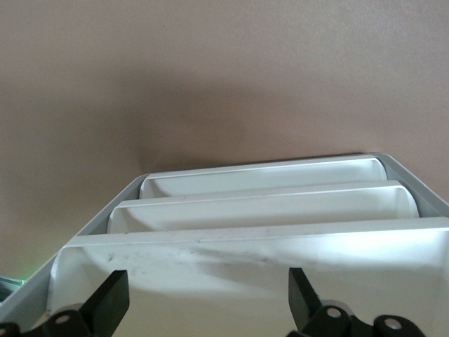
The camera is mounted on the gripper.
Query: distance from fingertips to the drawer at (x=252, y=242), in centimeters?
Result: 3.3 cm
